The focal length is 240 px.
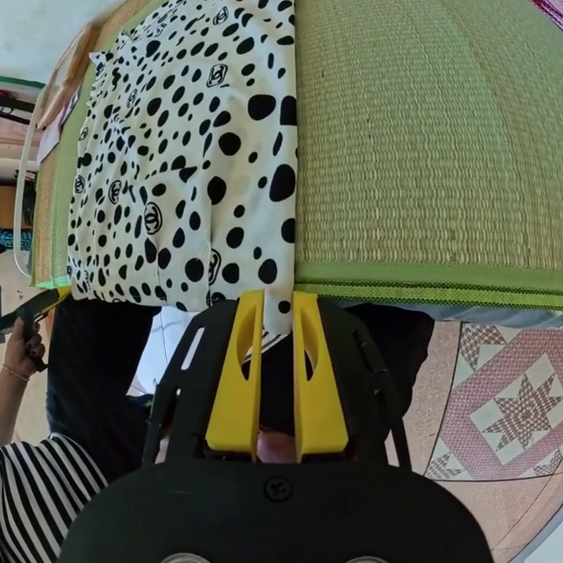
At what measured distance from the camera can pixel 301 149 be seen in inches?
6.70

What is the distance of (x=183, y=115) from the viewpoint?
22.7 centimetres

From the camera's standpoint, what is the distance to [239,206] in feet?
0.640

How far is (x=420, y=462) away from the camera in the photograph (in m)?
0.576

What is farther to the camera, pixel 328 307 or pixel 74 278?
pixel 74 278

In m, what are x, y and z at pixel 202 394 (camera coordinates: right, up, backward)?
(-0.024, -0.034, -0.067)

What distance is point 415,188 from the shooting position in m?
0.136

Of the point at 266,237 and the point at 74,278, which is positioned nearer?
the point at 266,237

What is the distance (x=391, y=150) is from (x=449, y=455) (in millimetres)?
871

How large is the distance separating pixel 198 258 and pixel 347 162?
0.478ft

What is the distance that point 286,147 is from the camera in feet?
0.534

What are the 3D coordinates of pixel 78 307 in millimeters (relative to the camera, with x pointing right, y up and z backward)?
(-396, -44, -373)

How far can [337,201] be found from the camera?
159mm

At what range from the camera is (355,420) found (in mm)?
61

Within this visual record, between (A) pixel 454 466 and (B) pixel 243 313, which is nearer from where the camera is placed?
(B) pixel 243 313

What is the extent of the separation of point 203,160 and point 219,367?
0.185 metres

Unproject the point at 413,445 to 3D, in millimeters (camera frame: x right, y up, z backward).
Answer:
(427, -510, -591)

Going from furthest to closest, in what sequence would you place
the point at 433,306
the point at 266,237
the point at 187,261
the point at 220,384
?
the point at 187,261 > the point at 266,237 > the point at 433,306 > the point at 220,384

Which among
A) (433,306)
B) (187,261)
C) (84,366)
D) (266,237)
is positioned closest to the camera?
(433,306)

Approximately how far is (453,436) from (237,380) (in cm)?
82.9

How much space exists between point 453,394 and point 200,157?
31.12 inches

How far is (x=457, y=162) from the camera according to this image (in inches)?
4.82

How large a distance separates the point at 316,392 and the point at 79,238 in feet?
1.538
